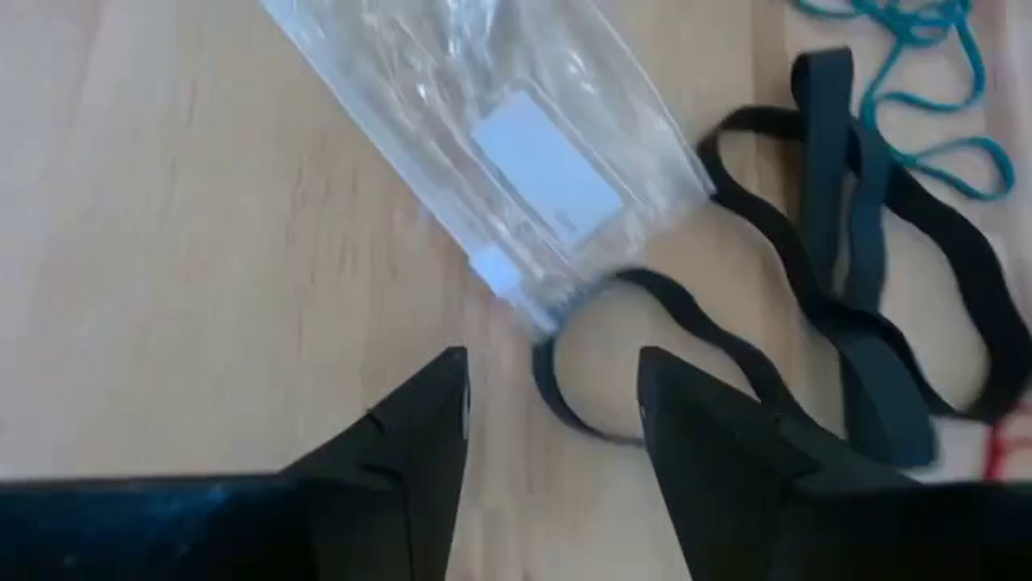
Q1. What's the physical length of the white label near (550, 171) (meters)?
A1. That's around 0.05 m.

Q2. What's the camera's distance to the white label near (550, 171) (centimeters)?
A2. 18 cm or so.

